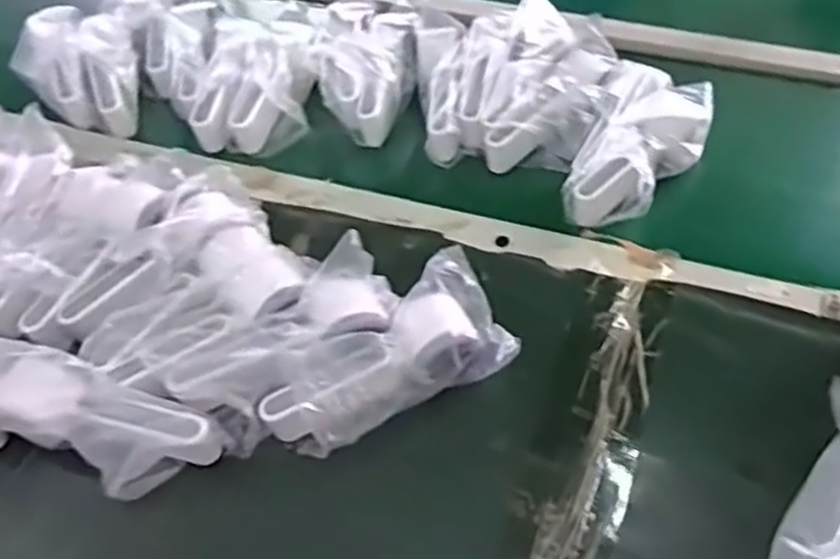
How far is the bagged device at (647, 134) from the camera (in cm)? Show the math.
Opposite edges: (661, 70), (587, 228)
True span ≈ 16.4 cm
Apparent span = √((661 - 587)² + (228 - 70)²) = 174 px
Focal length ≈ 760 px
Depth = focal length × true span / apparent span = 760 × 16.4 / 174 = 71.6 cm
